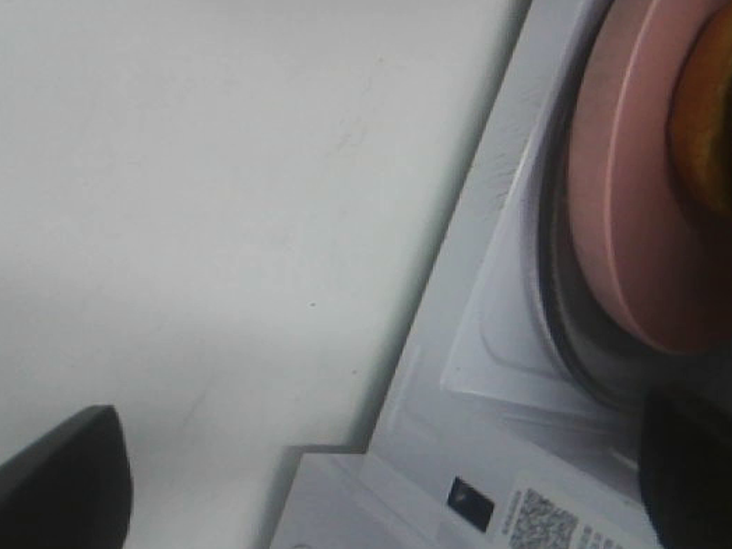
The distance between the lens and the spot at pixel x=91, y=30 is 23 centimeters.
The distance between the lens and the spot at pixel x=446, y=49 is 31 centimeters.
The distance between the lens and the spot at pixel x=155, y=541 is 29 centimeters.
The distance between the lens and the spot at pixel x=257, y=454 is 31 centimeters.
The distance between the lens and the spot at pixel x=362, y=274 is 31 centimeters.
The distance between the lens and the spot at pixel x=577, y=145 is 27 centimeters.
